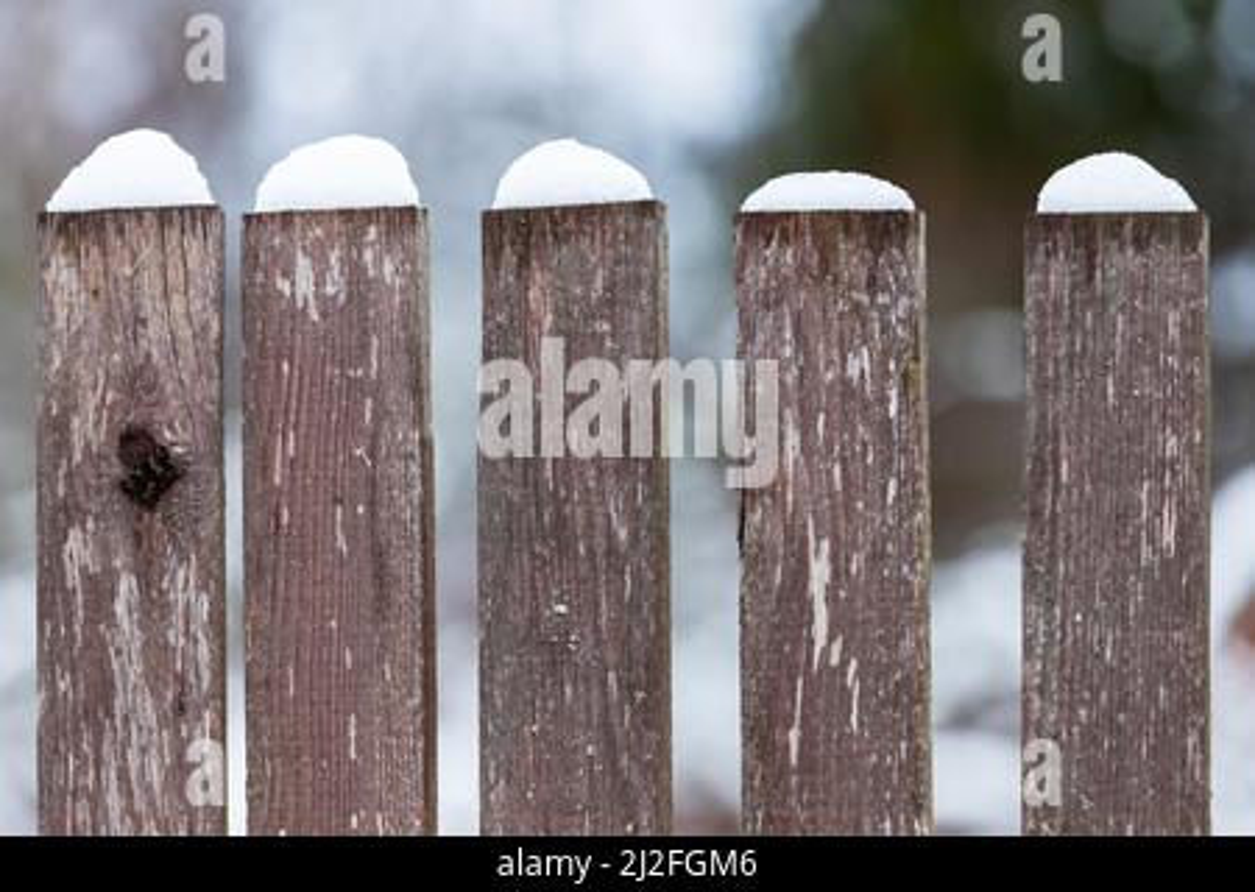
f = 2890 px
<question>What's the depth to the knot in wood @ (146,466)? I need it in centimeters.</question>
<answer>About 142.2 centimeters from the camera.</answer>
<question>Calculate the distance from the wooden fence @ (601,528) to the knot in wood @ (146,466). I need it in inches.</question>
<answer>My estimate is 9.0 inches.</answer>
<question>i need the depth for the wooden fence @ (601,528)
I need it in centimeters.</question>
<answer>About 138.3 centimeters from the camera.</answer>
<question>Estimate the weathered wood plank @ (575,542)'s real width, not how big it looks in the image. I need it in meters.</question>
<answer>Something like 0.088 meters.</answer>
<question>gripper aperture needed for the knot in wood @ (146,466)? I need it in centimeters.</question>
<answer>Close to 3.1 centimeters.</answer>
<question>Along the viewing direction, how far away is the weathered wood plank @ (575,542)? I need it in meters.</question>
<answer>That's 1.384 meters.</answer>
